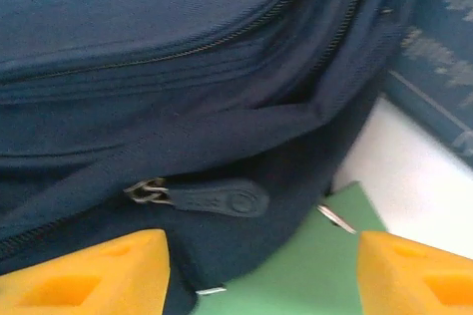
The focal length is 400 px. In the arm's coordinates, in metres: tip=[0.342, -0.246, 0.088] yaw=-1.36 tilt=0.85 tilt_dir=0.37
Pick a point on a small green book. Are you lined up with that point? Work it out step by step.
Small green book: pixel (298, 284)
Where the gripper would land if lowered straight down: (291, 254)
Gap right in the picture ≈ 0.003 m
Gap up in the picture ≈ -0.011 m
Picture right, in the arm's axes = (cos(yaw), sin(yaw)) = (cos(-1.36), sin(-1.36)) = (0.209, -0.978)
Picture up, in the arm's axes = (-sin(yaw), cos(yaw)) = (0.978, 0.209)
Move = gap right * picture right + gap up * picture up = 0.003 * (0.209, -0.978) + (-0.011) * (0.978, 0.209) = (-0.010, -0.005) m
New position = tip + move = (0.342, -0.246) + (-0.010, -0.005) = (0.332, -0.251) m
Distance to move = sqrt((-0.010)^2 + (-0.005)^2) = 0.011 m
Lined up (within 0.02 m)? 0.011 < 0.02, so yes
